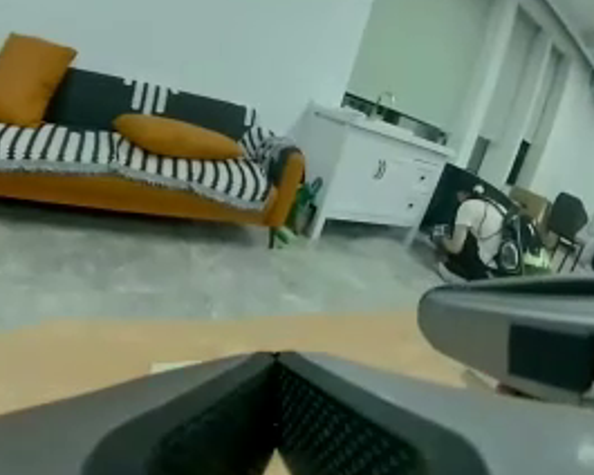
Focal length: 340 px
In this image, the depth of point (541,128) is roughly 365.3 cm.
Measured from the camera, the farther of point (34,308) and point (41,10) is point (41,10).
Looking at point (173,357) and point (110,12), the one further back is point (110,12).
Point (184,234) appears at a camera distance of 158.2 cm.
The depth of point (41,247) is 109.5 cm.
